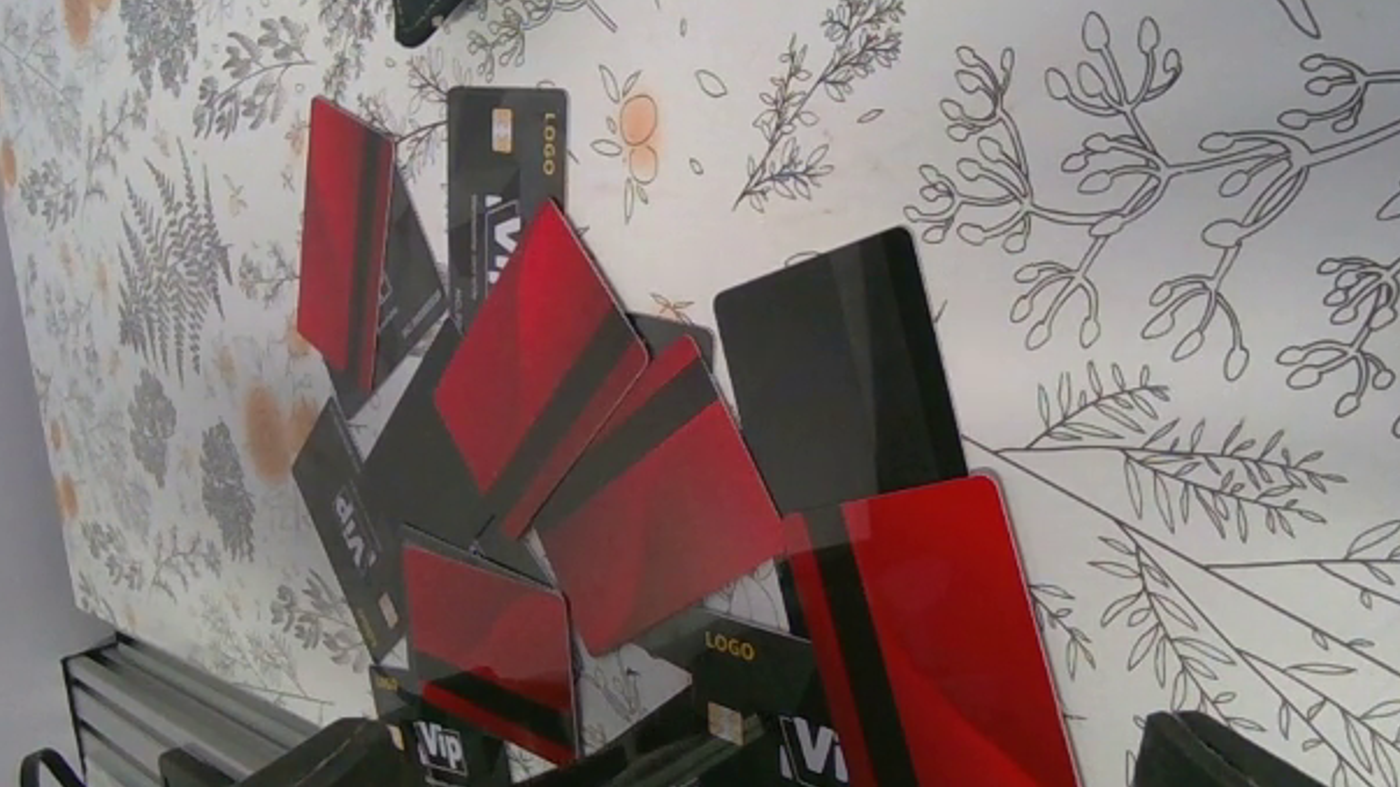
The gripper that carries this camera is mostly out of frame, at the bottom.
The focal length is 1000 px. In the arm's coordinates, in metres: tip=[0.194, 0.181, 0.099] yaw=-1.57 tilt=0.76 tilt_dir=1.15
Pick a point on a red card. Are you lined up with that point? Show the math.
Red card: pixel (658, 521)
Where the gripper would land if lowered straight down: (1159, 551)
Error right in the image ≈ -0.121 m
Error up in the image ≈ -0.015 m, after correcting for the viewing angle (in raw pixels, the point is above the landing spot)
Image right, in the arm's axes = (cos(yaw), sin(yaw)) = (cos(-1.57), sin(-1.57)) = (0.001, -1.000)
Image up, in the arm's axes = (-sin(yaw), cos(yaw)) = (1.000, 0.001)
Move = error right × image right + error up × image up = -0.121 × (0.001, -1.000) + (-0.015) × (1.000, 0.001) = (-0.015, 0.121) m
New position = tip + move = (0.194, 0.181) + (-0.015, 0.121) = (0.179, 0.302) m
Length of the move = √((-0.015)² + 0.121²) = 0.122 m
Lined up (within 0.02 m)? 0.122 ≥ 0.02, so no
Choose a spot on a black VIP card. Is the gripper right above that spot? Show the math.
Black VIP card: pixel (356, 535)
Where the gripper would land if lowered straight down: (1159, 551)
Error right in the image ≈ -0.283 m
Error up in the image ≈ -0.048 m
Image right, in the arm's axes = (cos(yaw), sin(yaw)) = (cos(-1.57), sin(-1.57)) = (0.001, -1.000)
Image up, in the arm's axes = (-sin(yaw), cos(yaw)) = (1.000, 0.001)
Move = error right × image right + error up × image up = -0.283 × (0.001, -1.000) + (-0.048) × (1.000, 0.001) = (-0.048, 0.283) m
New position = tip + move = (0.194, 0.181) + (-0.048, 0.283) = (0.146, 0.464) m
Length of the move = √((-0.048)² + 0.283²) = 0.287 m
Lined up (within 0.02 m)? 0.287 ≥ 0.02, so no
